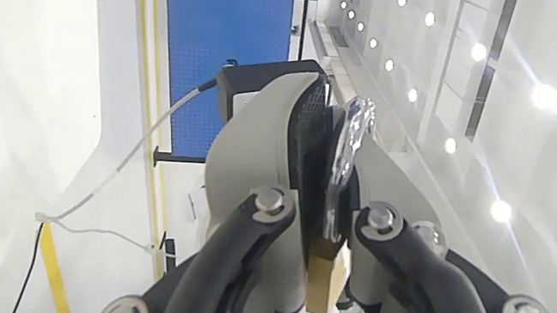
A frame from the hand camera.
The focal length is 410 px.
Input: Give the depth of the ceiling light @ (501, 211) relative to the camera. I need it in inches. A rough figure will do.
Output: 224 inches
